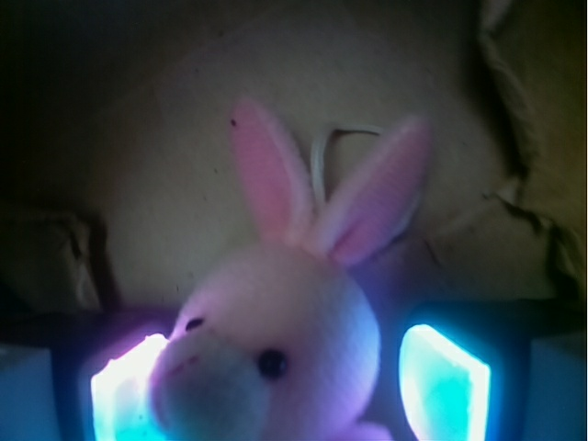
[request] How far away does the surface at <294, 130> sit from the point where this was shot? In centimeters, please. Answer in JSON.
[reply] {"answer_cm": 7.5}
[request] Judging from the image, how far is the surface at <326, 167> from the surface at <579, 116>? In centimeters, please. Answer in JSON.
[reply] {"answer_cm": 6.8}
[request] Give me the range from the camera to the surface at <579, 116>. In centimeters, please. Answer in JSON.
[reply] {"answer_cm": 6.9}
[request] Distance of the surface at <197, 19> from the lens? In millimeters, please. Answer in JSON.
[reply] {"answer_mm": 83}
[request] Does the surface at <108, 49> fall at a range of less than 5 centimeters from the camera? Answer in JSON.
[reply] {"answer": false}
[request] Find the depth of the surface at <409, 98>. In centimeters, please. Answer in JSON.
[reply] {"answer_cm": 7.6}
